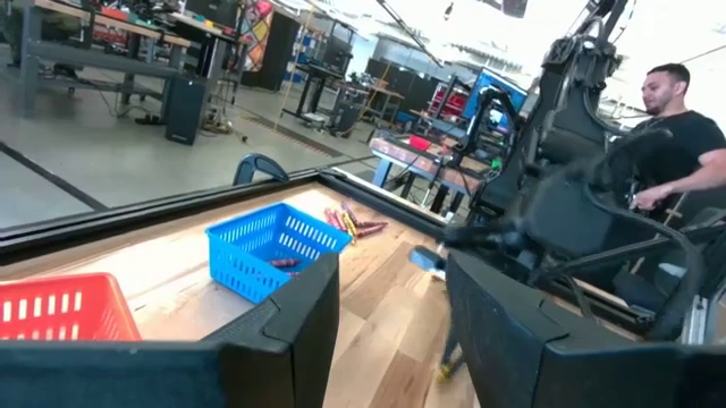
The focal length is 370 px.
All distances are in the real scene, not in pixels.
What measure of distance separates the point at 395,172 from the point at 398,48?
3.010 metres

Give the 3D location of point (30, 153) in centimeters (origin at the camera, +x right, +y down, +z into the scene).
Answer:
(-205.1, -32.9, 222.6)

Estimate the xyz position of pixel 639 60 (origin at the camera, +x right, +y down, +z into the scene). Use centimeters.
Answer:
(282.6, -151.4, 375.0)

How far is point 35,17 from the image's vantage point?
7.884ft

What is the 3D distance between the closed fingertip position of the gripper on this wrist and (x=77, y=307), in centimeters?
25.8

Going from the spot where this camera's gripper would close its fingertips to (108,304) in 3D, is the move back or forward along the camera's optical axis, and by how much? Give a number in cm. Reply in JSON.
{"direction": "forward", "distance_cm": 14.2}

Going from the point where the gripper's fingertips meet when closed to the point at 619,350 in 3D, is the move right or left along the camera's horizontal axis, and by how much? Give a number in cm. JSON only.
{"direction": "right", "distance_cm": 2.2}

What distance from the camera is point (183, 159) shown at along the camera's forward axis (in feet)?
9.927

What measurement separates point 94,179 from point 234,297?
2.395 meters

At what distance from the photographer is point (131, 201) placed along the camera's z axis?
7.013 ft

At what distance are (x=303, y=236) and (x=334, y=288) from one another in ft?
1.342

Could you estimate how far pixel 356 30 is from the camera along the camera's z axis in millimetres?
4766

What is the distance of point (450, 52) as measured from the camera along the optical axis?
4.523 m

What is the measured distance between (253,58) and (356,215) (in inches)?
205.15

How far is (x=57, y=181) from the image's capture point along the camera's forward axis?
2038mm

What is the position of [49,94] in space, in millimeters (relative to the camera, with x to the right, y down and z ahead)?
(-2834, -1011, 3263)

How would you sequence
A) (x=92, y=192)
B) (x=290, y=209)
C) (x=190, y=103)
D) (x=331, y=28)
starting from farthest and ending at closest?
(x=331, y=28) > (x=190, y=103) > (x=92, y=192) > (x=290, y=209)

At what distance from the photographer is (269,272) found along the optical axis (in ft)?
1.139

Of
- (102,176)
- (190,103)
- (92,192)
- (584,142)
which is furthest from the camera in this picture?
(190,103)

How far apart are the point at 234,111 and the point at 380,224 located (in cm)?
509.8

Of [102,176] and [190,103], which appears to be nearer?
[102,176]

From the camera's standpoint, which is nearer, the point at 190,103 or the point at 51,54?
the point at 51,54

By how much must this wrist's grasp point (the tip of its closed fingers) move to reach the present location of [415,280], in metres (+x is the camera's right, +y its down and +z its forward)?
(0.066, 0.091, 0.445)

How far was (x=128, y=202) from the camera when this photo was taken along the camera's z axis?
2115mm

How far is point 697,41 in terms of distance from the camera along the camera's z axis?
11.758ft

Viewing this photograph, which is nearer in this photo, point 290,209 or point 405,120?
point 290,209

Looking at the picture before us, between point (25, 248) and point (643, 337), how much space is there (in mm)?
897
